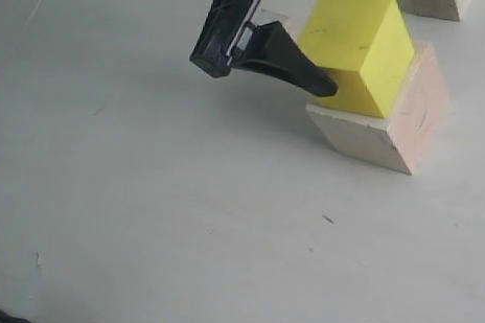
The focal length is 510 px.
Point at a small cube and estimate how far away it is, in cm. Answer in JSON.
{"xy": [395, 141], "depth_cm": 40.2}
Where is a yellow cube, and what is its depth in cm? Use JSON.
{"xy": [358, 39], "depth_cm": 34.8}
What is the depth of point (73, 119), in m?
0.678
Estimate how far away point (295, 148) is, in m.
0.515
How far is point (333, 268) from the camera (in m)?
0.453
